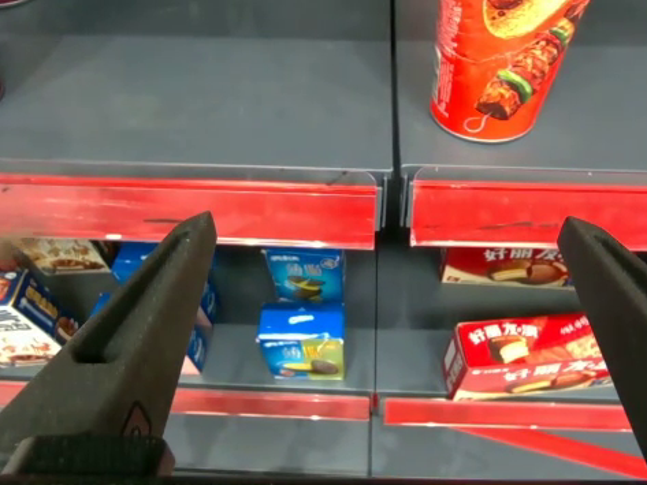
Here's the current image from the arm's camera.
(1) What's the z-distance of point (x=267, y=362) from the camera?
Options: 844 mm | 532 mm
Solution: 532 mm
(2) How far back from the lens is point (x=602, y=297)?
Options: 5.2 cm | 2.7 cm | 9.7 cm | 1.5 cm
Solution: 9.7 cm
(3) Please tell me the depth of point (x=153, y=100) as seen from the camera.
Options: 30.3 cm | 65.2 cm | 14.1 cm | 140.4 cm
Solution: 30.3 cm
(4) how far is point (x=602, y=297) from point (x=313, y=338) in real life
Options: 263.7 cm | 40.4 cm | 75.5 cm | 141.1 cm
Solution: 40.4 cm
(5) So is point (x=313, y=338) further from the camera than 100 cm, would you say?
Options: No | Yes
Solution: No
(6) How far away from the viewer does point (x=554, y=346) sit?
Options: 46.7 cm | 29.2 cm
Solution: 46.7 cm
